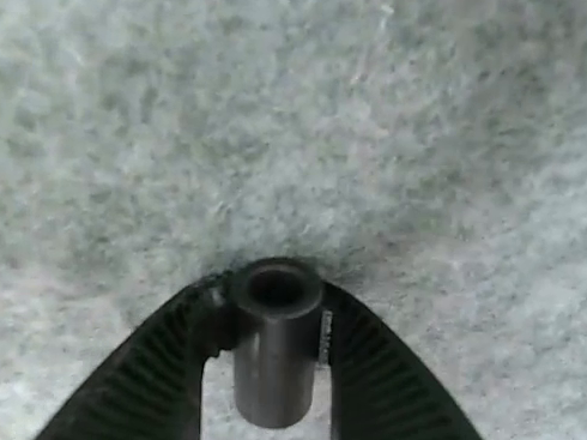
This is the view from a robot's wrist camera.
[request] When you look at this picture and think about how far things are from the camera, which would you say is nearer, the surface at column 71, row 70 or the surface at column 203, row 222?
[reply] Depth-wise, of the surface at column 71, row 70 and the surface at column 203, row 222, the nearer is the surface at column 71, row 70.
[request] Looking at this photo, what's the depth of the plain black sleeve at column 276, row 365, in meters?
[reply] The plain black sleeve at column 276, row 365 lies at roughly 0.103 m from the camera.
[request] How far is the surface at column 508, row 58 from where the picture was taken, in meters?
[reply] The estimated depth of the surface at column 508, row 58 from the camera is 0.089 m.
[request] Less than 0.23 m from the camera: is that where the surface at column 240, row 371 is?
[reply] yes
[request] How far is the surface at column 508, row 58 away from the plain black sleeve at column 276, row 365, in meters?
[reply] Going straight from the surface at column 508, row 58 to the plain black sleeve at column 276, row 365 covers 0.068 m.
[request] Measure the surface at column 129, row 350 to the surface at column 162, row 158, straight line. Use meters.
[reply] A straight line from the surface at column 129, row 350 to the surface at column 162, row 158 would be 0.035 m long.
[request] Measure the straight-line distance from the surface at column 71, row 70 to the surface at column 240, row 371. Use meters.
[reply] Measured point to point, the surface at column 71, row 70 and the surface at column 240, row 371 are 0.063 m apart.
[request] What depth would a depth sensor at the camera report for the surface at column 162, row 158, in meters?
[reply] From where the picture was taken, the surface at column 162, row 158 is about 0.092 m away.
